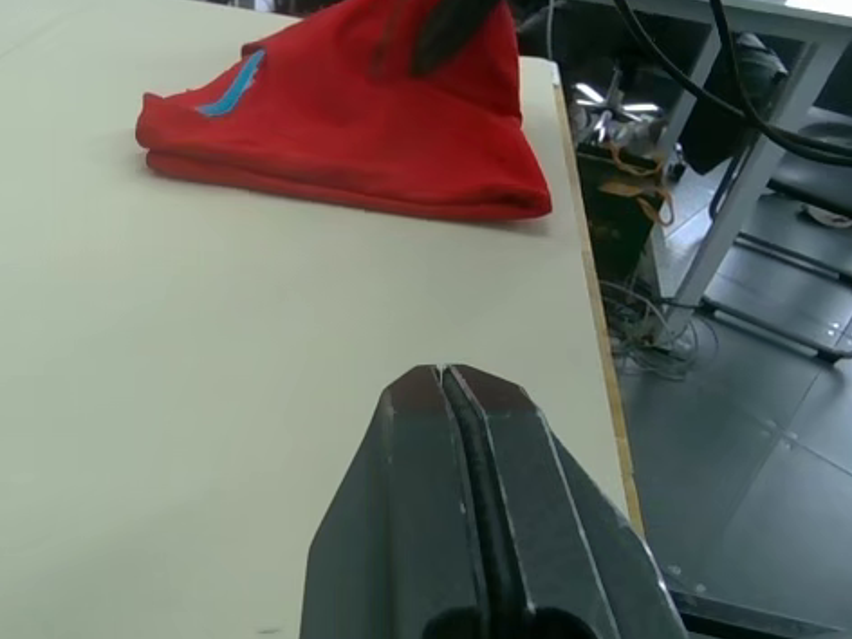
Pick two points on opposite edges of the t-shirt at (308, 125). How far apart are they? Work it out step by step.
Real size ≈ 22.8 cm
Edge pixels: (146, 159), (519, 82)
Size in pixels = √((519 − 146)² + (159 − 82)²) = 381 px
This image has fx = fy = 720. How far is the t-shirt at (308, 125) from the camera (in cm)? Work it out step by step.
Distance = focal length × real size / size in pixels = 720 × 22.8 / 381 = 43.1 cm
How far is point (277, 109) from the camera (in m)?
0.421
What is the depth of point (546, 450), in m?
0.072
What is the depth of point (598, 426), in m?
0.268
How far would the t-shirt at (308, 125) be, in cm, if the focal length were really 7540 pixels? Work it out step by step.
Distance = focal length × real size / size in pixels = 7540 × 22.8 / 381 = 451.2 cm
